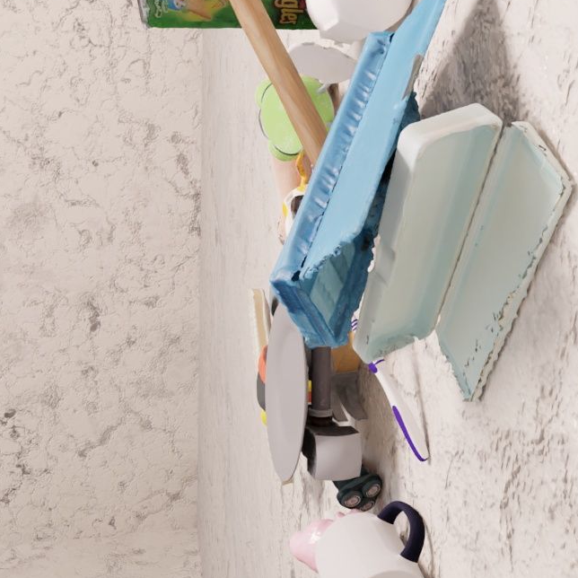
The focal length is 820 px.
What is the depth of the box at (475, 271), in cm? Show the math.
Edge pixels: (472, 104), (372, 362)
Real span ≈ 17.6 cm
Span in pixels = sqrt((472 - 372)^2 + (362 - 104)^2) = 277 px
Distance = focal length * real span / span in pixels = 820 * 17.6 / 277 = 52.1 cm
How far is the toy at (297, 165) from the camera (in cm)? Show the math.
Edge pixels: (322, 54), (282, 241)
Real span ≈ 23.2 cm
Span in pixels = sqrt((322 - 282)^2 + (241 - 54)^2) = 191 px
Distance = focal length * real span / span in pixels = 820 * 23.2 / 191 = 99.6 cm
